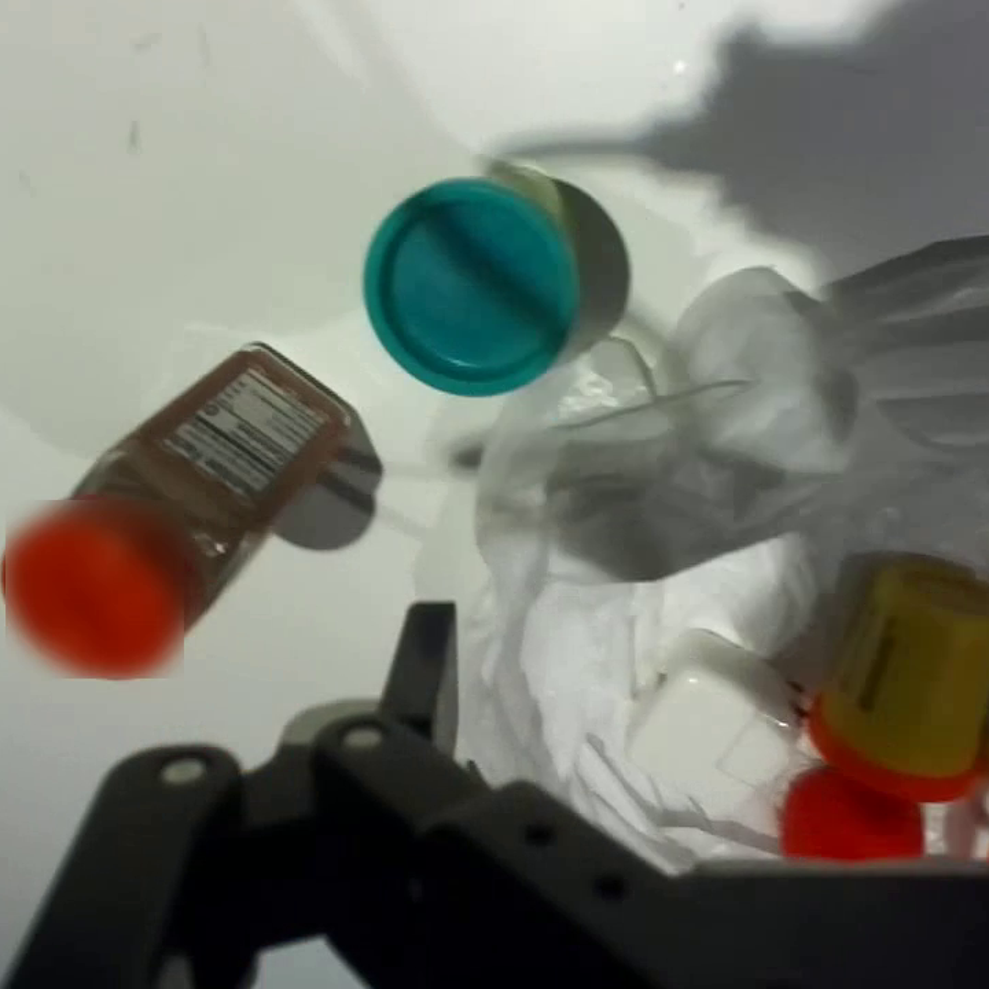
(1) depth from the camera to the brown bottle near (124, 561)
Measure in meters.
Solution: From the viewpoint of this photo, the brown bottle near (124, 561) is 0.224 meters away.
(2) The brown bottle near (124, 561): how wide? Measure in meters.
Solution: The brown bottle near (124, 561) measures 0.041 meters across.
